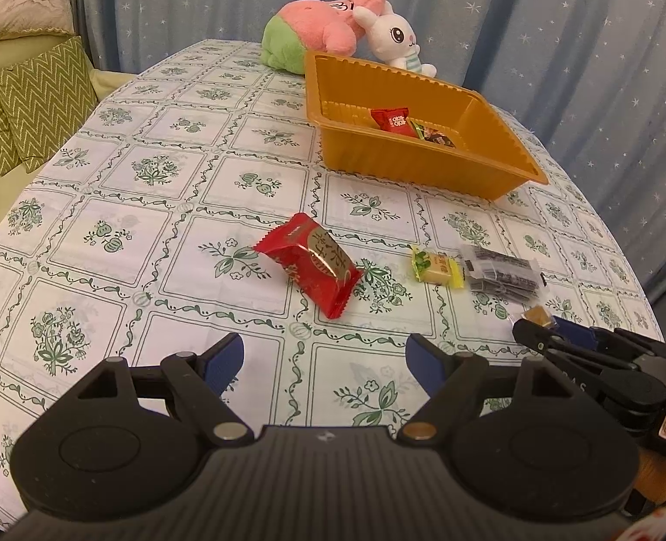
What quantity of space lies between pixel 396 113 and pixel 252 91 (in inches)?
7.83

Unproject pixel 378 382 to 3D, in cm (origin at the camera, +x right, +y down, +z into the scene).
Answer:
(2.7, 6.7, 18.3)

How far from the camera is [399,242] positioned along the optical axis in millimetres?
264

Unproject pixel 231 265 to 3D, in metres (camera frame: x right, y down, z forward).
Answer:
(-0.069, -0.003, 0.211)

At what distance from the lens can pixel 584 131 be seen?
66.4 cm

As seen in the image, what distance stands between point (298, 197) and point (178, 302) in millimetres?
137

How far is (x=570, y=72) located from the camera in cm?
59.2

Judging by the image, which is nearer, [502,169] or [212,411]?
[212,411]

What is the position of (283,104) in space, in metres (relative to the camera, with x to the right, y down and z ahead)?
(-0.063, -0.213, 0.374)

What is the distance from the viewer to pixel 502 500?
38 millimetres

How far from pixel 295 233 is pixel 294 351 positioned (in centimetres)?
7.0

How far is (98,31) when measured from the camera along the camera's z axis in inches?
27.69

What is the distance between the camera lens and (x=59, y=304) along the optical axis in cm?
15.5

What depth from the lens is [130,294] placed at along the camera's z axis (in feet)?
0.580

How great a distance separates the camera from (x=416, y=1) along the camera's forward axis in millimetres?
587

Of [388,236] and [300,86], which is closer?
[388,236]

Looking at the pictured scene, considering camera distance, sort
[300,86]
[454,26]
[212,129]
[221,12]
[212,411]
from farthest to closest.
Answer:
[221,12] > [454,26] > [300,86] > [212,129] > [212,411]

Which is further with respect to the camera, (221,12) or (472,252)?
(221,12)

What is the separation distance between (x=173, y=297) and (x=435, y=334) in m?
0.176

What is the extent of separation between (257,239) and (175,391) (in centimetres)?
16.7

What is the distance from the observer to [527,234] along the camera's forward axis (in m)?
0.322

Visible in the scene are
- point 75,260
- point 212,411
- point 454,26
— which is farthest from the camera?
point 454,26

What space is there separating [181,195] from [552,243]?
0.409 metres
